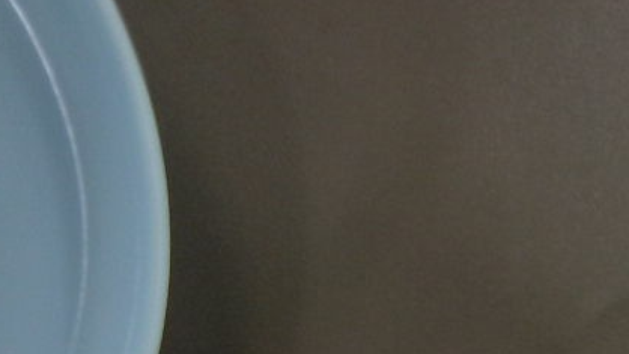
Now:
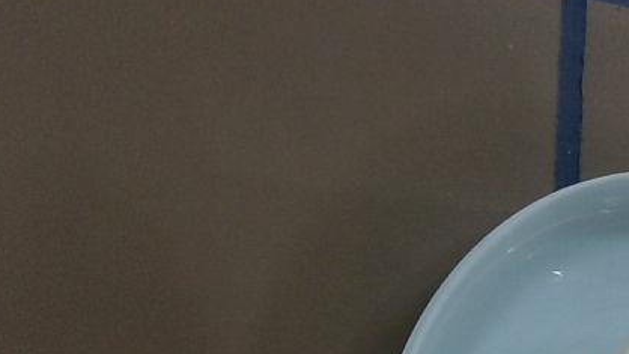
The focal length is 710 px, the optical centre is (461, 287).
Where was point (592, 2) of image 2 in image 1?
out of view
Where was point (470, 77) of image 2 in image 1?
out of view
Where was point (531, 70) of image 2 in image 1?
out of view
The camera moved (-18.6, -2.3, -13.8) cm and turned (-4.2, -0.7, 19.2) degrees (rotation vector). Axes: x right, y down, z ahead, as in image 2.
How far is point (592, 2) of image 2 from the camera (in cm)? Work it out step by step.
Match in image 1: out of view, so can't triangulate
Depth ≈ 23.8 cm
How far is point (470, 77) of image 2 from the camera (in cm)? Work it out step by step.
Match in image 1: out of view, so can't triangulate
Depth ≈ 22.1 cm
